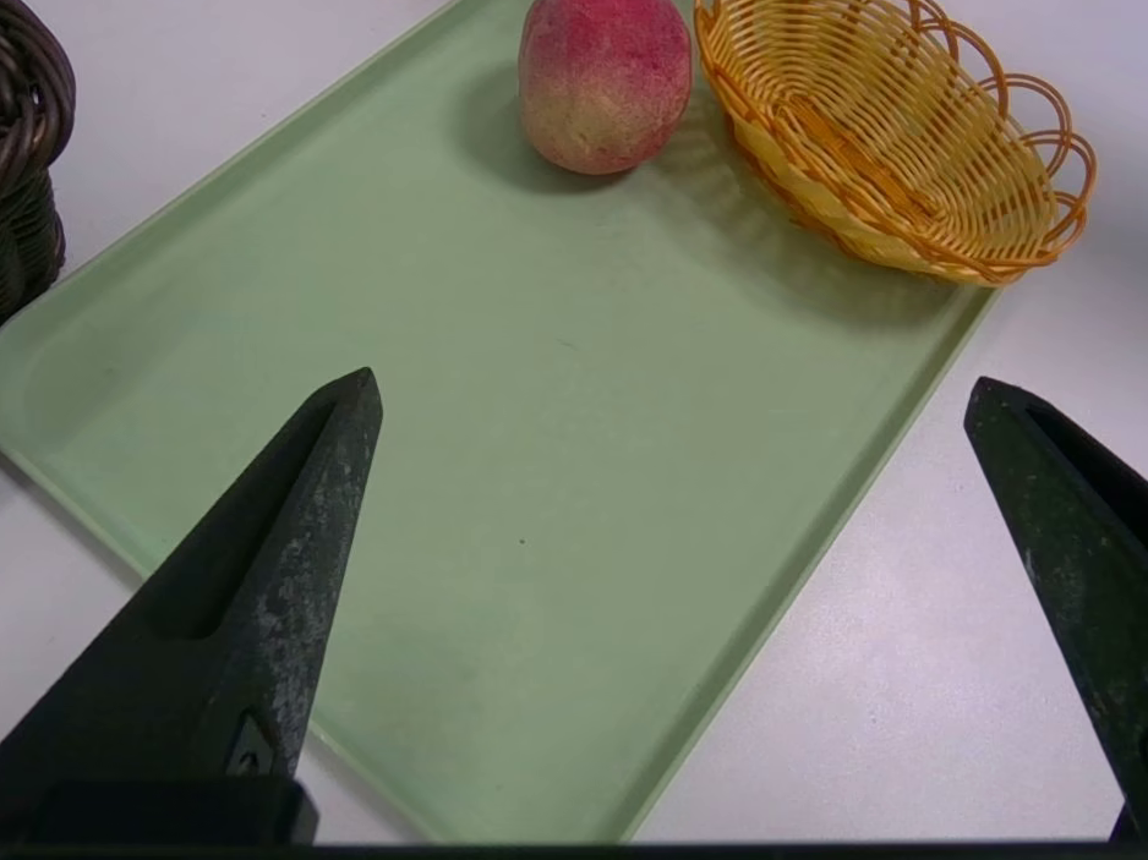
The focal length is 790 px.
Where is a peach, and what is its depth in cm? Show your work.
Position in the image: (602, 74)
Opposite edges: (518, 77), (692, 77)
Span in pixels = 692 - 518 = 174 px
Actual span ≈ 6.6 cm
Depth = focal length × actual span / span in pixels = 790 × 6.6 / 174 = 30.0 cm
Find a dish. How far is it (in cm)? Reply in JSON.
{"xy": [895, 137], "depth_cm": 35.6}
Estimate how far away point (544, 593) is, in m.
0.274
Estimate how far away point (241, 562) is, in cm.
8.2
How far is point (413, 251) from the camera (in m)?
0.313
